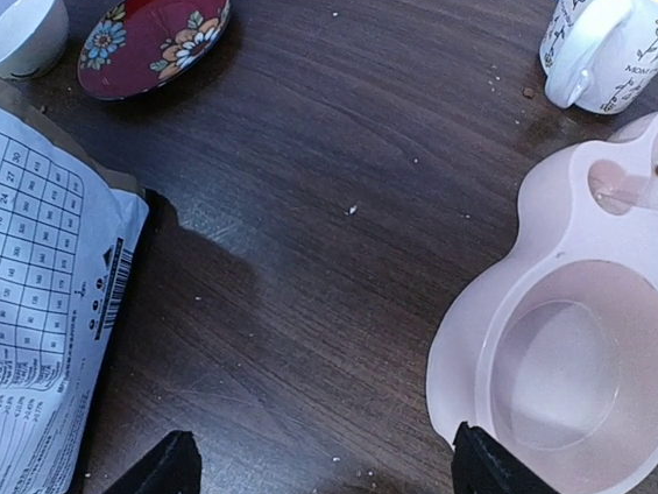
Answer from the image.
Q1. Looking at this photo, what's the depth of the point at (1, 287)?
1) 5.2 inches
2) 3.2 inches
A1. 1

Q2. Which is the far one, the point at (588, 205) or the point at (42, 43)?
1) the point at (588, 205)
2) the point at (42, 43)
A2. 2

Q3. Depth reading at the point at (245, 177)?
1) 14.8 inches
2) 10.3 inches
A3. 2

